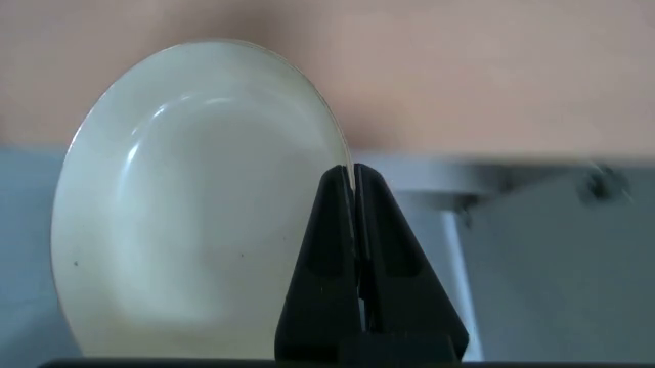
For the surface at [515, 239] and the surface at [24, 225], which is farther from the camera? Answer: surface at [24, 225]
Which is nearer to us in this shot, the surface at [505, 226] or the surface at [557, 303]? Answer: surface at [557, 303]
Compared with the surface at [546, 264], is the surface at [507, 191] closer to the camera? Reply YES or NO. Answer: NO
